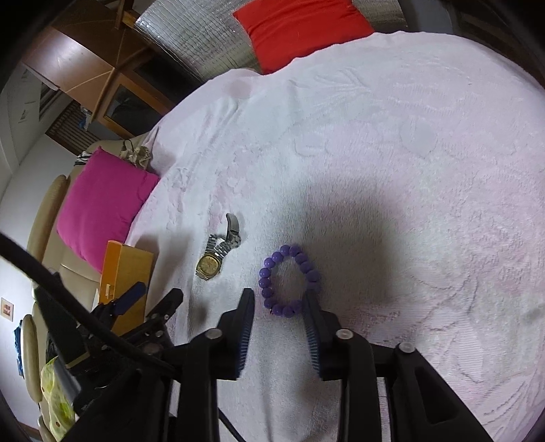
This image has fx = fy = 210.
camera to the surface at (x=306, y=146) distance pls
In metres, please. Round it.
0.21 metres
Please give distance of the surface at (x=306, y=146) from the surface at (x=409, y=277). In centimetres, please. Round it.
17 centimetres
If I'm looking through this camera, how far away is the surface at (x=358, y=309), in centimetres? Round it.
13 centimetres
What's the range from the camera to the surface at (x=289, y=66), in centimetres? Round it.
40 centimetres
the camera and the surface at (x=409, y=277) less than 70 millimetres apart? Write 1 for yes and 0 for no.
0
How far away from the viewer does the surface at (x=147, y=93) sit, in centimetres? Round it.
62 centimetres
